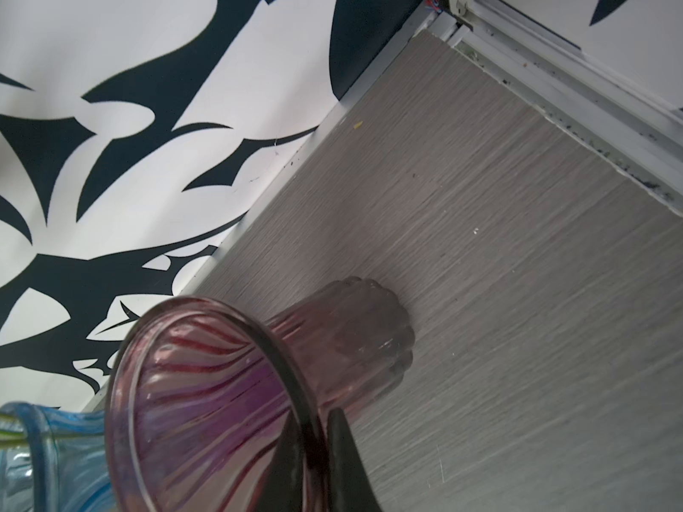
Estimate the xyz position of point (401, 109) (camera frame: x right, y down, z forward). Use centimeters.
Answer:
(6.2, -14.8, 31.8)

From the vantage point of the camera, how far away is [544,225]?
0.251m

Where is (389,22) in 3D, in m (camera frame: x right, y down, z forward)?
(0.051, -0.242, 0.327)

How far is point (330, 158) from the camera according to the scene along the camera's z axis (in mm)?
347

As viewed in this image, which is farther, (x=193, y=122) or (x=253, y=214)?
(x=253, y=214)

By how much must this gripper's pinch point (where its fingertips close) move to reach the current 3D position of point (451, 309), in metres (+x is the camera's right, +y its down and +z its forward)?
(0.108, -0.005, 0.176)

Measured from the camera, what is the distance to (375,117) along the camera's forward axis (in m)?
0.329

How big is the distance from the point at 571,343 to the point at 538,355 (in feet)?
0.077

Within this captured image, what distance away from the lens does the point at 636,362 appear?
0.713 ft

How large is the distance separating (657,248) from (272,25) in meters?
0.347

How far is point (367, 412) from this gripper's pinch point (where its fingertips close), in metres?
0.216

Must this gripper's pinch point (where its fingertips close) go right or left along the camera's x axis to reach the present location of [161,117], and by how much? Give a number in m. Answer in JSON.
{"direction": "left", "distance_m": 0.164}

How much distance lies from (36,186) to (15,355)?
291 mm

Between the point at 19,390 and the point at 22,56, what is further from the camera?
the point at 19,390

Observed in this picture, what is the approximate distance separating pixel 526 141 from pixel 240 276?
341mm

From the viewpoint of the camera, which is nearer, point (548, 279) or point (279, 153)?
point (548, 279)

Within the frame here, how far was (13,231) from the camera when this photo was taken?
0.253 meters

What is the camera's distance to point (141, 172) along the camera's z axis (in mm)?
286

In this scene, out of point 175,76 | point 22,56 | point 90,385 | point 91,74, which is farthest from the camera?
point 90,385

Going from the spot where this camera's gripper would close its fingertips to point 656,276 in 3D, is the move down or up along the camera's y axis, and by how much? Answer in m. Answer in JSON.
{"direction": "up", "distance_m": 0.038}

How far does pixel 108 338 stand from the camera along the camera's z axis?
0.443 metres

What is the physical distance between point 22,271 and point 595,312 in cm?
54.4

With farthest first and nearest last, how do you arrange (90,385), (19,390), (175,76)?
(90,385) > (19,390) > (175,76)

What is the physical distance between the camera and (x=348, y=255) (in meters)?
0.320

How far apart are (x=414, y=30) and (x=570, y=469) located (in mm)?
400

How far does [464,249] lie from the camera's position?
0.273 metres

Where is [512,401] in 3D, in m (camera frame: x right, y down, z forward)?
(0.136, 0.110, 0.242)
